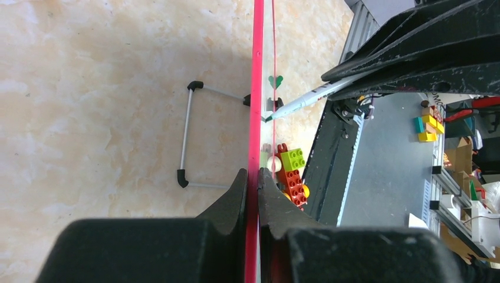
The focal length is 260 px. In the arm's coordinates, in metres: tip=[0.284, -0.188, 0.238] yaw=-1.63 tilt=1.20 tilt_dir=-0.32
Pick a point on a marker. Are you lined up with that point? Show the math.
Marker: pixel (330, 88)
Going straight down, the gripper lands at: (160, 191)
Gap right in the image ~ 0.072 m
Gap up in the image ~ 0.073 m
Image right, in the arm's axes = (cos(yaw), sin(yaw)) = (cos(-1.63), sin(-1.63)) = (-0.059, -0.998)
Image up, in the arm's axes = (-sin(yaw), cos(yaw)) = (0.998, -0.059)
Move = gap right * image right + gap up * image up = 0.072 * (-0.059, -0.998) + 0.073 * (0.998, -0.059) = (0.069, -0.076) m
Target = tip + move = (0.284, -0.188) + (0.069, -0.076) = (0.353, -0.264) m
Distance to move = sqrt(0.069**2 + (-0.076)**2) = 0.103 m
Lined up (within 0.02 m)? 0.103 >= 0.02, so no
